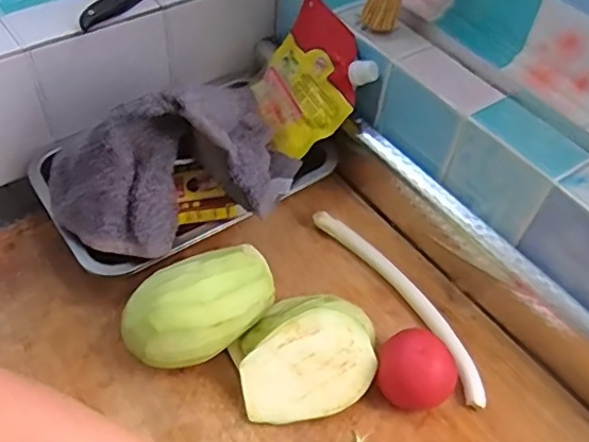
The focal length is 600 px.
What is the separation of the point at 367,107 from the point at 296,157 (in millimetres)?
93

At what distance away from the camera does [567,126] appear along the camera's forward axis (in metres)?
0.538

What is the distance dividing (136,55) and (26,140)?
147mm

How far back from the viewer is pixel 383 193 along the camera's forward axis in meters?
0.666

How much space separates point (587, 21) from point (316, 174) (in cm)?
29.2

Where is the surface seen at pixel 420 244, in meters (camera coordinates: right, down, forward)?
(0.136, 0.026, 0.643)

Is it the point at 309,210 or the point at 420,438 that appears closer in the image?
the point at 420,438

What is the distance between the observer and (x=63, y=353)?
1.786ft

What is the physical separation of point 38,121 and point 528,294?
0.515 metres

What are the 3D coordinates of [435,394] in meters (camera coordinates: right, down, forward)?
(0.120, 0.148, 0.509)

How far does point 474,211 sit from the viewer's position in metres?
0.582

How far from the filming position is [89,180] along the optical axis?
535 millimetres

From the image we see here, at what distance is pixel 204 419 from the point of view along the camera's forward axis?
0.515 m

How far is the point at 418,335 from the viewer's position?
0.516 m

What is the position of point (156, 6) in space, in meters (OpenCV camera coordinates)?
(-0.145, -0.225, 0.627)

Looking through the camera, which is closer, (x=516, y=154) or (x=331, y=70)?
(x=516, y=154)

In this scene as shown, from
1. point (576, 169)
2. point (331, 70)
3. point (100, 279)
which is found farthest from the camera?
point (331, 70)

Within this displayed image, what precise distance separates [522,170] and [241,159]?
0.246 metres

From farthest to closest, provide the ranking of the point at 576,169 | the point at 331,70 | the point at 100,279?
the point at 331,70 → the point at 100,279 → the point at 576,169

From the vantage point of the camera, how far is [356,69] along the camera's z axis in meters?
0.607

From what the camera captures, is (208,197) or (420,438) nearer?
(420,438)

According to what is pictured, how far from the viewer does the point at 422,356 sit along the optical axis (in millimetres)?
509

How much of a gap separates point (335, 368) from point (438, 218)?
7.44 inches
